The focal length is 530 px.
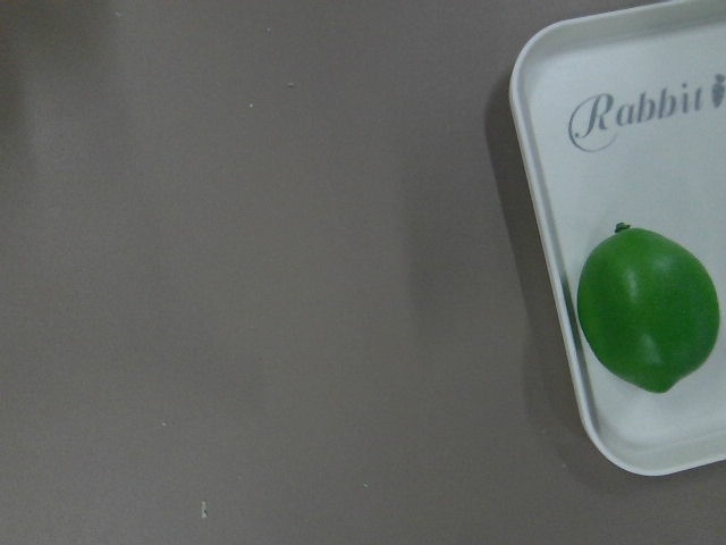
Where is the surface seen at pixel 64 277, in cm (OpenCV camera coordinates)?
(-14.2, 0.1, 25.1)

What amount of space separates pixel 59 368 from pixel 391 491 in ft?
0.55

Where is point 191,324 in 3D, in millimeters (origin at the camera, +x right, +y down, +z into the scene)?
(-82, 23, 253)

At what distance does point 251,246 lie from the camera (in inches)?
10.09

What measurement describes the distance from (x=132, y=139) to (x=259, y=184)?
0.07 metres

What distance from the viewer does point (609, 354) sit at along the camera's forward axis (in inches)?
9.05

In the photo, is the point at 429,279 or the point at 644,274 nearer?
the point at 644,274

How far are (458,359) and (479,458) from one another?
0.05 meters

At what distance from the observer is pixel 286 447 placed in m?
0.25

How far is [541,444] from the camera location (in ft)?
0.84

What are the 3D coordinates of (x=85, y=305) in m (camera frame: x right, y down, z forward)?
(-0.132, 0.014, 0.251)

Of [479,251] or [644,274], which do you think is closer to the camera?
[644,274]

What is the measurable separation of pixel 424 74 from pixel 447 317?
0.401 feet

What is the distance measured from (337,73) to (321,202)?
0.07m

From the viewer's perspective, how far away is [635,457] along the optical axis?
0.832ft

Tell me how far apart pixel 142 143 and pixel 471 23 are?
17.5cm

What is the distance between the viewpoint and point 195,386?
0.823 ft

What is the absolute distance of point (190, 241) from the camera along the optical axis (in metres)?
0.26

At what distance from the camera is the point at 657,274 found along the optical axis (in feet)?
0.71

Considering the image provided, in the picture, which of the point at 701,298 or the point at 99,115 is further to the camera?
the point at 99,115

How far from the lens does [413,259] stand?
0.26 metres
